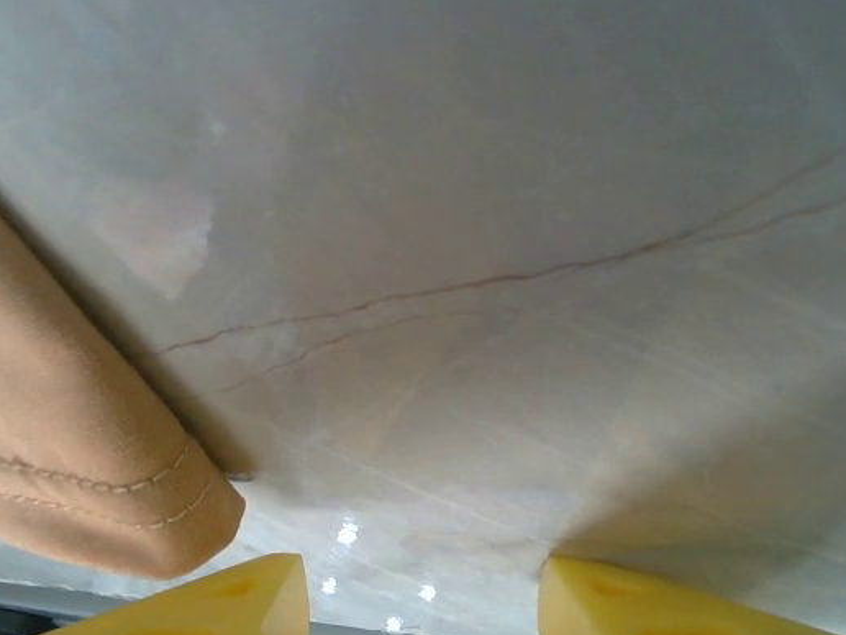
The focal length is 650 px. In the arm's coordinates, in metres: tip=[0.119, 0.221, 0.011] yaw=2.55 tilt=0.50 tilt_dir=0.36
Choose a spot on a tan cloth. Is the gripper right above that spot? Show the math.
Tan cloth: at (27, 422)
Where the gripper would land: (433, 543)
Gap right in the image ≈ -0.054 m
Gap up in the image ≈ 0.023 m
Image right, in the arm's axes = (cos(yaw), sin(yaw)) = (cos(2.55), sin(2.55)) = (-0.830, 0.558)
Image up, in the arm's axes = (-sin(yaw), cos(yaw)) = (-0.558, -0.830)
Move = gap right · image right + gap up · image up = -0.054 · (-0.830, 0.558) + 0.023 · (-0.558, -0.830) = (0.032, -0.049) m
New position = tip + move = (0.119, 0.221) + (0.032, -0.049) = (0.151, 0.172) m
Length of the move = √(0.032² + (-0.049)²) = 0.059 m
Lined up (within 0.02 m)? 0.059 ≥ 0.02, so no
